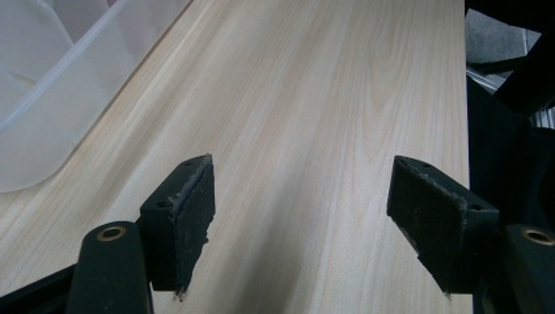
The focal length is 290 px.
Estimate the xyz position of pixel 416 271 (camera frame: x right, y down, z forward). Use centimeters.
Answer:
(7.5, 6.2, 15.2)

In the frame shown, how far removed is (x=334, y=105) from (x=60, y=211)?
0.534 ft

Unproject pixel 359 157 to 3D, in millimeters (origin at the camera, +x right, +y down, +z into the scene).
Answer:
(51, 0, 177)

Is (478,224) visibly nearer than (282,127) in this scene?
Yes

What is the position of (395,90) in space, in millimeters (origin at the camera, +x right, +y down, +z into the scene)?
(87, -49, 209)

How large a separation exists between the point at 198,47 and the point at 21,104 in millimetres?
114

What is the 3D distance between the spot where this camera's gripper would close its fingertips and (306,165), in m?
0.054

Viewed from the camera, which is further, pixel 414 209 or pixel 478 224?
pixel 414 209

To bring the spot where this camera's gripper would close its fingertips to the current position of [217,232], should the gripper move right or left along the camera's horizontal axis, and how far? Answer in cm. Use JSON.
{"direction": "left", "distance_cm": 3.9}

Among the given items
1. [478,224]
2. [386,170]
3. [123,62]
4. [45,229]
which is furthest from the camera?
[386,170]

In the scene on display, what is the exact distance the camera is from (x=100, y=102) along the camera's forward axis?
145 millimetres

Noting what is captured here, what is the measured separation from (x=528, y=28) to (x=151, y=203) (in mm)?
1692

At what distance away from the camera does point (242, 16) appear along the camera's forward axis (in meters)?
0.212

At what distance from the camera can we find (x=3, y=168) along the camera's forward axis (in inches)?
4.06

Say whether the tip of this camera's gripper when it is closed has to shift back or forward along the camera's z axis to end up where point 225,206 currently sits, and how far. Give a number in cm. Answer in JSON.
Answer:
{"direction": "forward", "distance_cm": 3.4}

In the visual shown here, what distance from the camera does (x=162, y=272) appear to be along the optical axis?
2.68 inches

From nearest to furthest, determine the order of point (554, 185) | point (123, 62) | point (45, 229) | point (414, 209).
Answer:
point (414, 209), point (45, 229), point (123, 62), point (554, 185)

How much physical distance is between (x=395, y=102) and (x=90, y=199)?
0.646ft

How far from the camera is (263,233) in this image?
14.5cm

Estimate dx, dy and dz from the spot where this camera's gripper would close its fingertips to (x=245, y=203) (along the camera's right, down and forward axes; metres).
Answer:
(-0.027, 0.017, 0.036)

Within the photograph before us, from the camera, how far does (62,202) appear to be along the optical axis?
0.435ft

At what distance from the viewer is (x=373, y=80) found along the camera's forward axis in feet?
0.685

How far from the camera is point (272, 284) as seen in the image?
0.136 metres

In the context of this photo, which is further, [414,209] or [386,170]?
[386,170]

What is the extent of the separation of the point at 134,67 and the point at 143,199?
0.080 meters

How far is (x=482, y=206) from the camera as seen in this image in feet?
0.227

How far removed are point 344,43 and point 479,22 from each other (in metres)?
1.669
